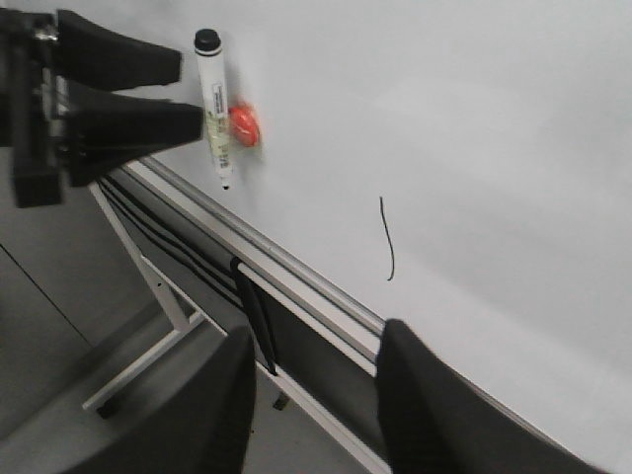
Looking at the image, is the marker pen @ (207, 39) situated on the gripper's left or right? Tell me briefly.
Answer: Confirmed: left.
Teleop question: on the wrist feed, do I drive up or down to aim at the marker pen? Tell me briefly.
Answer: Up, as the camera sees it.
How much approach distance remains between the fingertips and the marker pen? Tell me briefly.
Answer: I'd say 190 millimetres.
